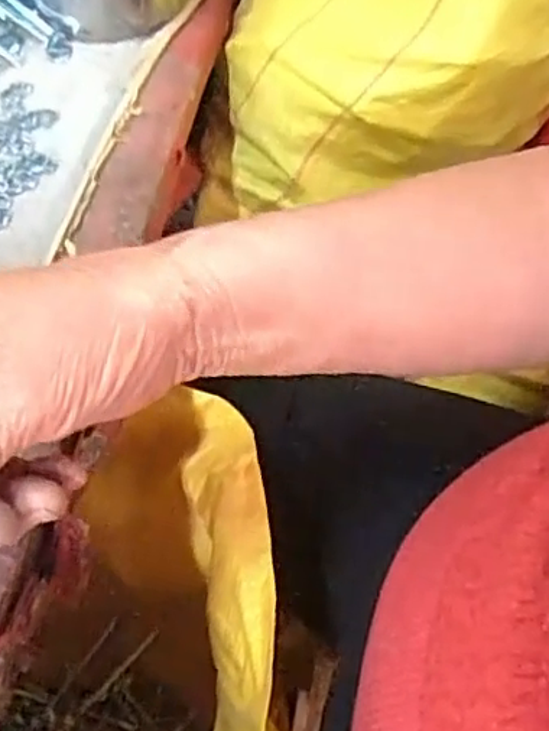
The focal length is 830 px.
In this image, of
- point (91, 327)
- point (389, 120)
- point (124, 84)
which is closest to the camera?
point (91, 327)

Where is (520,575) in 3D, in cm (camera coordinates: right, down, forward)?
(7.7, 6.6, 27.5)

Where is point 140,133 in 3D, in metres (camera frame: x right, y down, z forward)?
(-0.080, -0.138, 0.481)

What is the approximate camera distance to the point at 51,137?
1.519 feet

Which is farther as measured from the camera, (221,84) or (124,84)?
(221,84)

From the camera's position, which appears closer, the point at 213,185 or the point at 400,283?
the point at 400,283

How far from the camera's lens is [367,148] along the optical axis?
0.584 metres

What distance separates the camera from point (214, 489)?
44.2cm

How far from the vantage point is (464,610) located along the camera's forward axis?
0.931 feet

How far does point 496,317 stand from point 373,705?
0.489ft

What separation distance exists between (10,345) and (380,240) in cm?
14.1

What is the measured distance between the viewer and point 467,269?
31.7 centimetres

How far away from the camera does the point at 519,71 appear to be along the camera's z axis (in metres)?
0.553

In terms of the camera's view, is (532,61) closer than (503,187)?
No

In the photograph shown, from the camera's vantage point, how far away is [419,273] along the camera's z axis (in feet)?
1.028

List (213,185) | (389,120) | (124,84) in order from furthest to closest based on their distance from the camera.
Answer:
(213,185), (389,120), (124,84)

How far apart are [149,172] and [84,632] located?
355 millimetres

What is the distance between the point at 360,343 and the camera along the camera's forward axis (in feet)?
1.060

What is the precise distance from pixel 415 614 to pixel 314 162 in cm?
37.5

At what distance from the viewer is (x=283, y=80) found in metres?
0.567

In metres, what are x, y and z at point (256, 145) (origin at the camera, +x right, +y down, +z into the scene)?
(-0.014, -0.159, 0.591)

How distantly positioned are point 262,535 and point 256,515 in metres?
0.014

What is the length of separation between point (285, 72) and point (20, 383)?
39.9 centimetres
